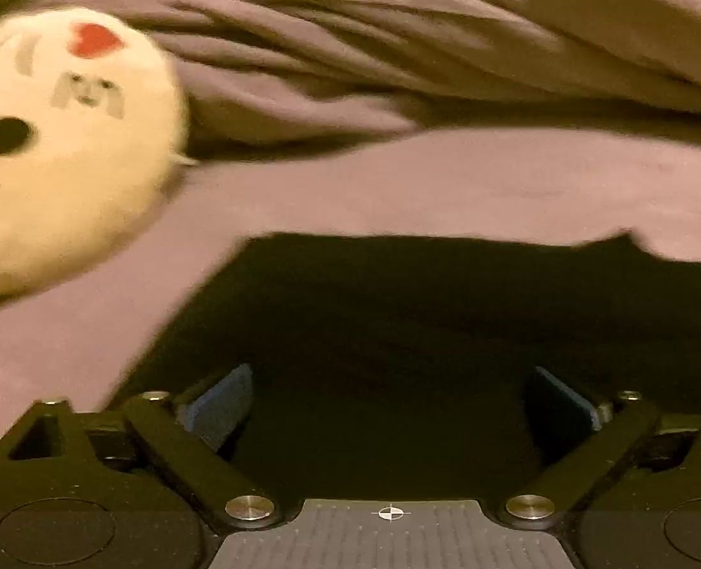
Q1. Work out which of the spot at pixel (629, 447) and the spot at pixel (639, 323) is closer to the camera.
A1. The spot at pixel (629, 447).

Q2. what depth is the spot at pixel (206, 48) at
Give it in centimeters. Round it.
A2. 41 cm.

Q3. What's the z-distance of the spot at pixel (588, 280) from the camera? Give it in centimeters. Round it.
A3. 18 cm.

Q4. What is the distance between the camera and the spot at pixel (532, 35)? Give it in centimeters. Round it.
A4. 34 cm.

Q5. In the actual world, the spot at pixel (206, 48) is how far from the spot at pixel (253, 218)? Give it in centimeters. Round it.
A5. 22 cm.

